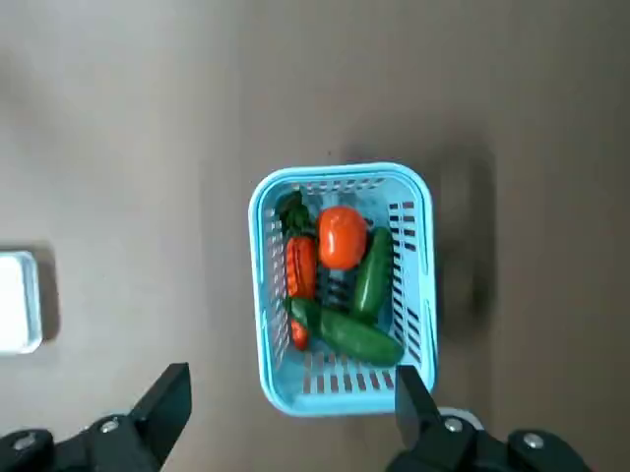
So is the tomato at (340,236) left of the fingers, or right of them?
right
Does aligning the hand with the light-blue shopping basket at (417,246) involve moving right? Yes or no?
yes
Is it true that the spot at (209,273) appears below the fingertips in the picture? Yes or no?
no
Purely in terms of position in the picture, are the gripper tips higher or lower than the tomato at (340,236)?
lower
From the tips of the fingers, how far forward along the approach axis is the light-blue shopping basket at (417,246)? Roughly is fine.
approx. 0.28 metres
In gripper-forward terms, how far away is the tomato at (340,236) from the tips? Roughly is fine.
approx. 0.33 metres
